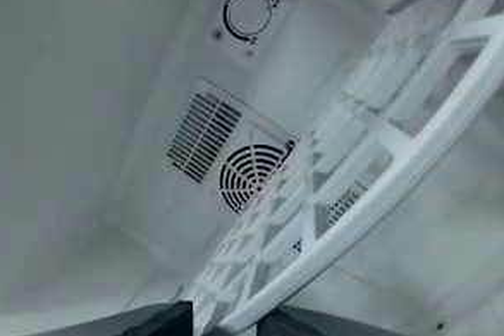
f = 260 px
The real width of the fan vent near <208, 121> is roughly 1.9 inches.
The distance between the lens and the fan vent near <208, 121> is 9.7 inches.
